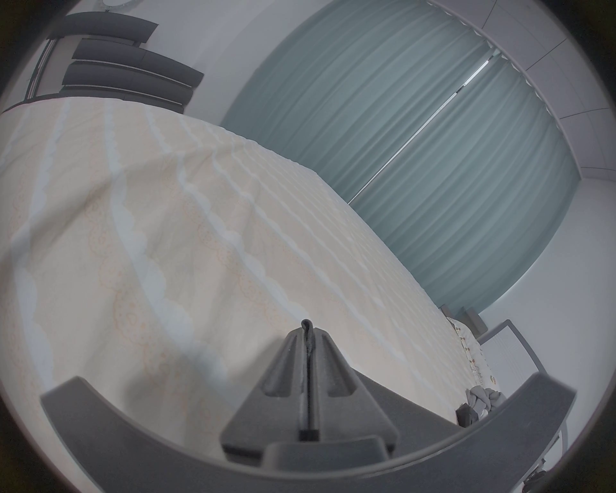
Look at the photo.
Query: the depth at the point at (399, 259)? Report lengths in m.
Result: That's 1.297 m.
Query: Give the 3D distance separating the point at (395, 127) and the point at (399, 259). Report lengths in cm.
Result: My estimate is 109.2 cm.
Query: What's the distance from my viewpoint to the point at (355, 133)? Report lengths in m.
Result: Its depth is about 1.161 m.
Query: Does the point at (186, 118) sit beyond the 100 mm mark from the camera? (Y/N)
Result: Y.
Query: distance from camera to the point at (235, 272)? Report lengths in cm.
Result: About 12.1 cm.
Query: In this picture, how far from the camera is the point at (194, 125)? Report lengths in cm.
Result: 26.2 cm.
